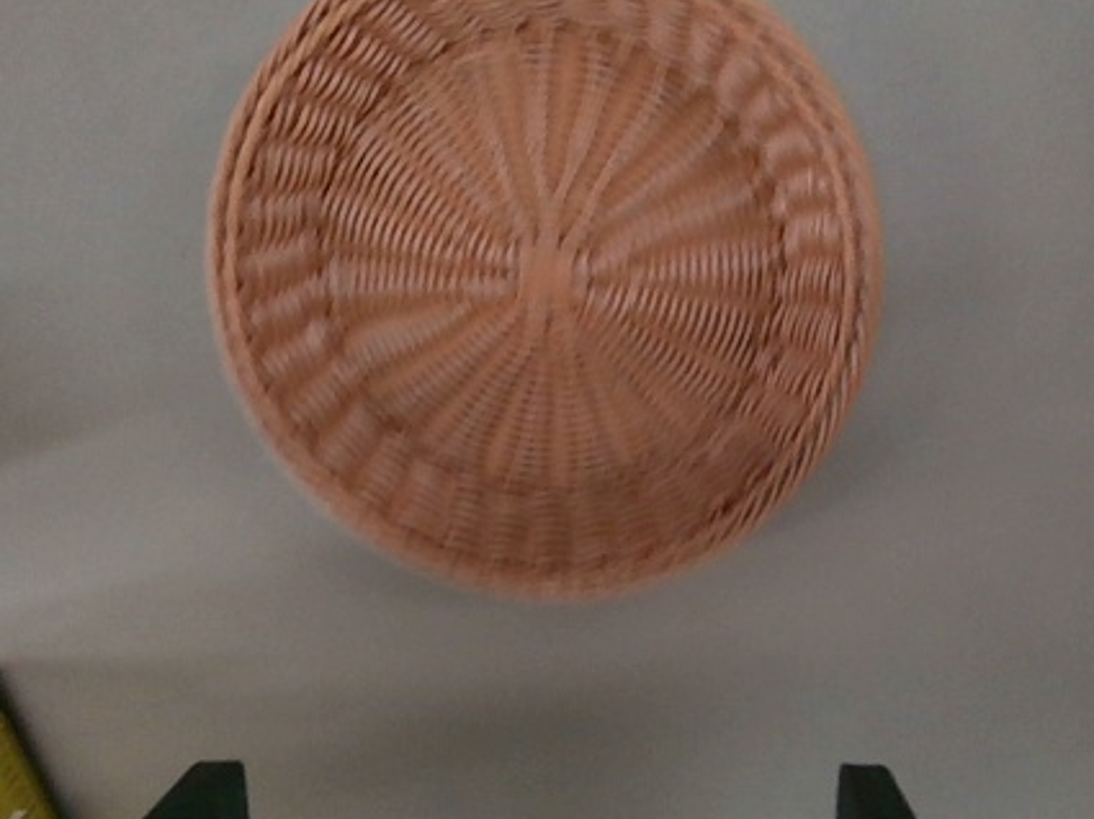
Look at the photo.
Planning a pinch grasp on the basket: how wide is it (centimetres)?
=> 28.9
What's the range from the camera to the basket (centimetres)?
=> 47.3
